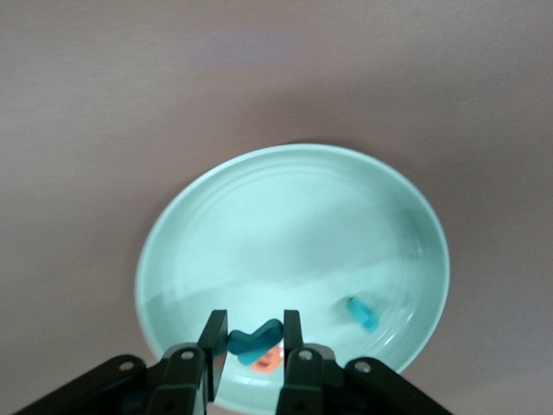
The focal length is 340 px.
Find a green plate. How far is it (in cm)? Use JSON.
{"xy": [304, 228], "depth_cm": 22.1}
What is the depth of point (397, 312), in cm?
24.3
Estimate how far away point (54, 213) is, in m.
0.208
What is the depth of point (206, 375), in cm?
12.2
